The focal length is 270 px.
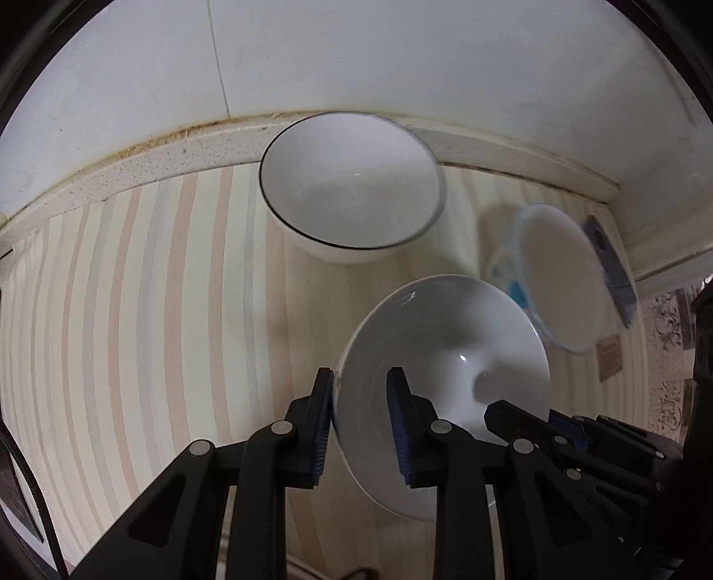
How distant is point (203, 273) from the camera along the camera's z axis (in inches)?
7.27

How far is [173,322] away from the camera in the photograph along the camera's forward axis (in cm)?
17.3

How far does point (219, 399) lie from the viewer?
0.167 metres

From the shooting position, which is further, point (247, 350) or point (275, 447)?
point (247, 350)

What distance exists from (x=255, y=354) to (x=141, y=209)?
0.183 m

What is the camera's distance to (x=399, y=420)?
3.40 inches

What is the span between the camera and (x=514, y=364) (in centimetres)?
13.7

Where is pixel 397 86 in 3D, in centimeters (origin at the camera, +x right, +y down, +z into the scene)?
(3.3, -18.4, 17.6)

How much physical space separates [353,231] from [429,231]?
0.216 feet

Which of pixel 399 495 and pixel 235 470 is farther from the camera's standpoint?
pixel 399 495

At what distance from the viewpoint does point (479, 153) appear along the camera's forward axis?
0.247m

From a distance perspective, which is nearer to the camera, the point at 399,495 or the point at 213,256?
the point at 399,495

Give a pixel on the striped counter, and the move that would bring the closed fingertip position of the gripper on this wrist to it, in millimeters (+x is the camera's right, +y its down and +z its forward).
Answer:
[134, 290], offset (-187, -46, 40)

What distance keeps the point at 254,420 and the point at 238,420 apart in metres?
0.012

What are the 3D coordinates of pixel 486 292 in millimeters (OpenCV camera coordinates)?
(70, -6, 137)

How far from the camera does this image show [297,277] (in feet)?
0.643

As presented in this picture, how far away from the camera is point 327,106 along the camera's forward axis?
0.626ft

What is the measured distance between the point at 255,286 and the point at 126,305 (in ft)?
0.397
